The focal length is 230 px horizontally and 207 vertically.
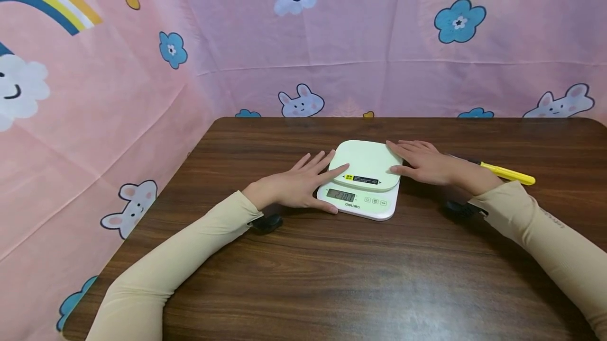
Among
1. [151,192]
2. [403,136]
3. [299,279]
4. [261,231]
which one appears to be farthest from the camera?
[403,136]

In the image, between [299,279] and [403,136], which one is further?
[403,136]

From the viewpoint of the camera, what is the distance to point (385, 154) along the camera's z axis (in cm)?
48.2

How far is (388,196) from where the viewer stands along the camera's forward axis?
0.430 metres

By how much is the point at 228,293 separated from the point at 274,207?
0.524ft

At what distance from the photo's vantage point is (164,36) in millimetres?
491

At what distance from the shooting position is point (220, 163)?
0.564 m

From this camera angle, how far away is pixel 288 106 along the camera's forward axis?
2.139ft

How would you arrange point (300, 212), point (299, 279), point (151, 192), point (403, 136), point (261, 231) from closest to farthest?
point (299, 279), point (261, 231), point (300, 212), point (151, 192), point (403, 136)

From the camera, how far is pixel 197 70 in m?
0.602

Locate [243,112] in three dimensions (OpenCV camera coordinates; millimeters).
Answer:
(-213, -194, 698)

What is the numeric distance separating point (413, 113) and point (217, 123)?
56.7 cm

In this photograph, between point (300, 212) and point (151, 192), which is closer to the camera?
point (300, 212)

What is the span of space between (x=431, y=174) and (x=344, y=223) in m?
0.178

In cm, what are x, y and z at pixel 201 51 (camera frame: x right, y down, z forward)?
(-27.7, -32.8, 56.6)

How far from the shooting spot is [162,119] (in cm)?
48.9

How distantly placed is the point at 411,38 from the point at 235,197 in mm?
497

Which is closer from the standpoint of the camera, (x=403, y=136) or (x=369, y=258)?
(x=369, y=258)

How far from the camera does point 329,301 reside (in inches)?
12.96

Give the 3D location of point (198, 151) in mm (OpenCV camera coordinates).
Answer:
(-304, -55, 605)

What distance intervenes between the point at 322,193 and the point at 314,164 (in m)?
0.072

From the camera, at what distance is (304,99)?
0.626 metres

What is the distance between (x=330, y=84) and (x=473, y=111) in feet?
1.249
